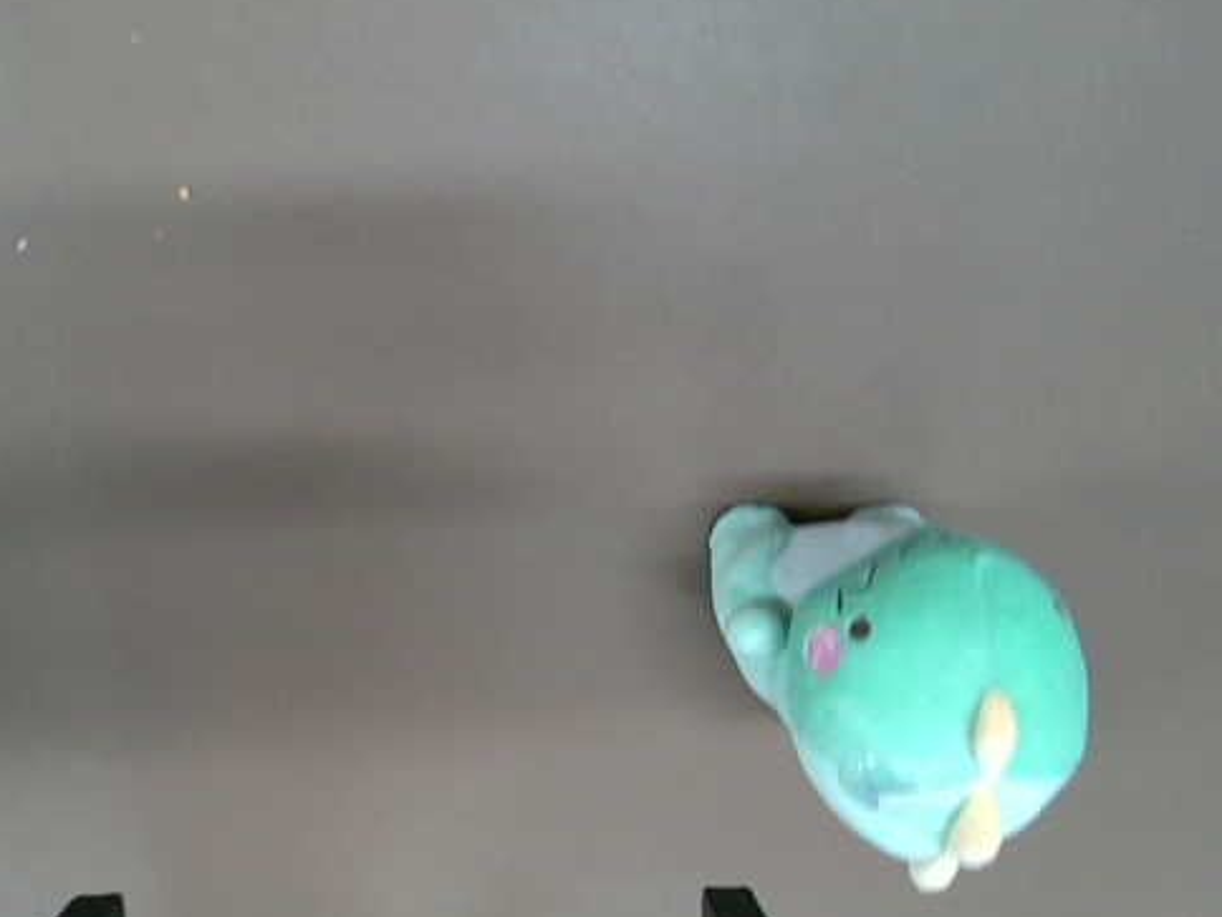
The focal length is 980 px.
<question>Grasp planning: width of the plush?</question>
<answer>4.0 inches</answer>
